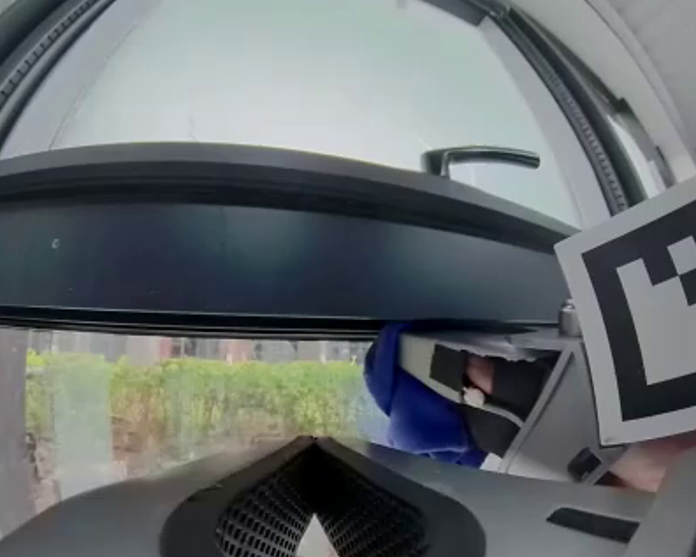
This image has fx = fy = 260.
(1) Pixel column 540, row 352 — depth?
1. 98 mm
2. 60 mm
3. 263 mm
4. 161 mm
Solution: 1
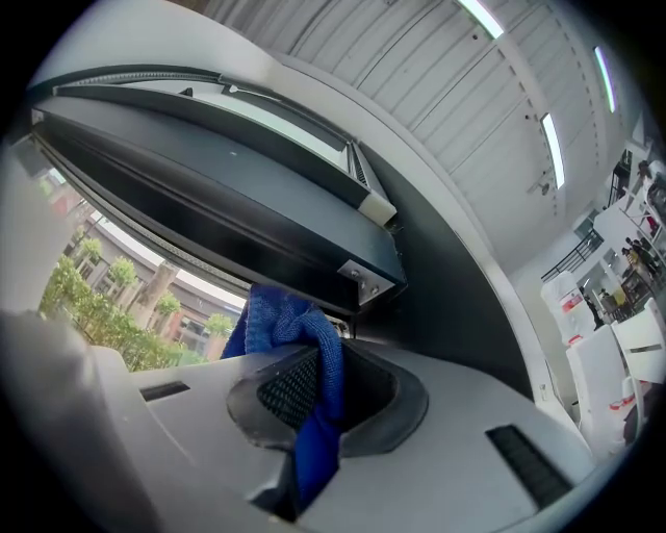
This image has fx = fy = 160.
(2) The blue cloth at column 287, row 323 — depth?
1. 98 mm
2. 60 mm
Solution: 1
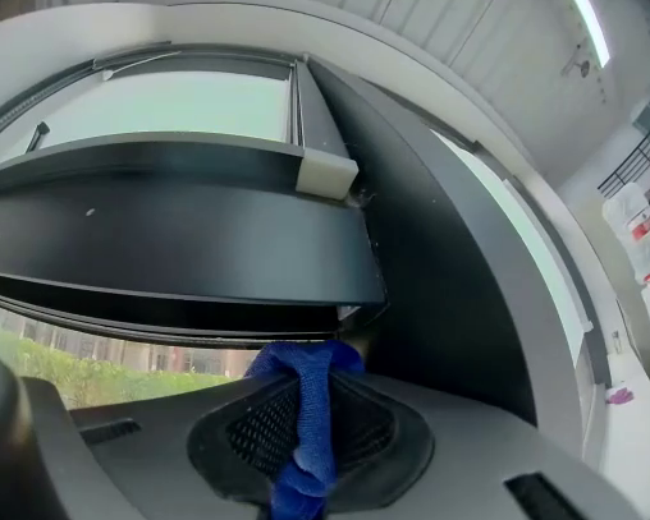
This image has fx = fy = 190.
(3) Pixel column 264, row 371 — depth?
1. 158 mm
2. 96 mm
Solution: 2
